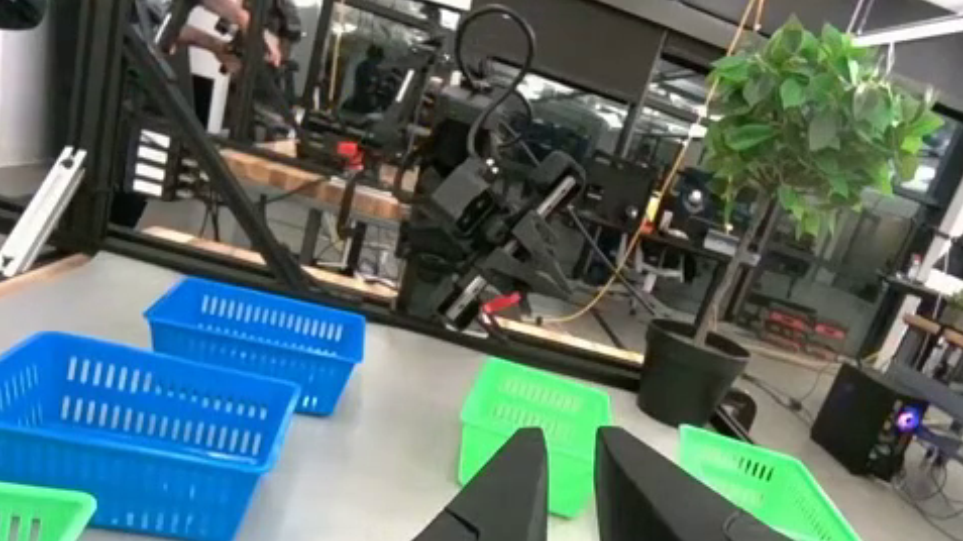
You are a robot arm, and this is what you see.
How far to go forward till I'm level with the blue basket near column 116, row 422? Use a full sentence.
Only counting the approach direction, the blue basket near column 116, row 422 is forward of the fingertip plane by 10.5 in.
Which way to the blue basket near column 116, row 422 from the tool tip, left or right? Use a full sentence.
To bring the tool in line with the blue basket near column 116, row 422, nudge it left.
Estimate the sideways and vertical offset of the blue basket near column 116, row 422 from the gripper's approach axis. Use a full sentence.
To center the blue basket near column 116, row 422 on the tool axis, the gripper moves 10.4 in left and 5.0 in down.
